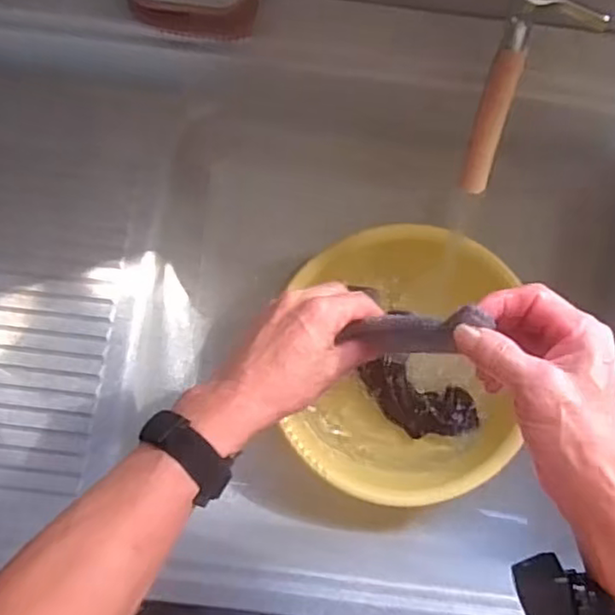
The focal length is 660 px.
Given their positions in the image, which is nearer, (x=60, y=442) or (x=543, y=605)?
(x=543, y=605)

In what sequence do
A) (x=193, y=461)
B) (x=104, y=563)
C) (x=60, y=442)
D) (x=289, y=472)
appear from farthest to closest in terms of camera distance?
(x=289, y=472), (x=60, y=442), (x=193, y=461), (x=104, y=563)

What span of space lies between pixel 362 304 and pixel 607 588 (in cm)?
23.6

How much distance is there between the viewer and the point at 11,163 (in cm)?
69.0

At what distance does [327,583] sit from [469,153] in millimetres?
401

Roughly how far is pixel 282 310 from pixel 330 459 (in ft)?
1.031

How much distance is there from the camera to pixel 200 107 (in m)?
0.707

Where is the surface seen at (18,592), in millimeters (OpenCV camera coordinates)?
(-145, 144, 325)

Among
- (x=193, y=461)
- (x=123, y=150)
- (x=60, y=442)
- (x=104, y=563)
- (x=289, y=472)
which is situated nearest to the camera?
(x=104, y=563)

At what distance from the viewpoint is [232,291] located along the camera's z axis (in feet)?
2.593

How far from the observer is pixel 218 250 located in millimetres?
768

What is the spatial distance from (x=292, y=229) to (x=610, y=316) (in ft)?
1.243

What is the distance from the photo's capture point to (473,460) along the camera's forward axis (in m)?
0.727

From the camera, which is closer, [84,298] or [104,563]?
[104,563]

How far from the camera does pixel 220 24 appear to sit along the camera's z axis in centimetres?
60.0

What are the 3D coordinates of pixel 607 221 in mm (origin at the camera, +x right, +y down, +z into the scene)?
(326, -91, 713)

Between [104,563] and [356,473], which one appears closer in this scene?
[104,563]

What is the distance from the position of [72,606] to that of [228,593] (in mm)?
250

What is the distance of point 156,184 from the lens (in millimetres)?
701

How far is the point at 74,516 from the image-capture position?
36.2cm

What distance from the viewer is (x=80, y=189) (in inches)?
27.34

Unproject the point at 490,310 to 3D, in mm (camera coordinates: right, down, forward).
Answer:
(110, 3, 393)

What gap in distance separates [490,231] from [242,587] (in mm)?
500
